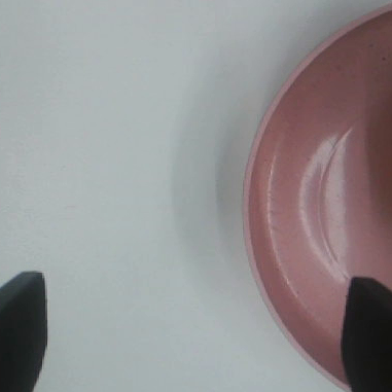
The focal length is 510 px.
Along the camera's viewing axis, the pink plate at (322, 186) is 0.262 m out.
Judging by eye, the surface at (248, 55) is 0.258 m from the camera.
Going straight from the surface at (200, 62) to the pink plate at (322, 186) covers 0.088 m.
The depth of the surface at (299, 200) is 0.262 m.
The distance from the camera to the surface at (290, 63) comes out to 0.259 m.
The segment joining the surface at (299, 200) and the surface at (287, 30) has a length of 0.086 m.
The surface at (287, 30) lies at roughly 0.257 m from the camera.
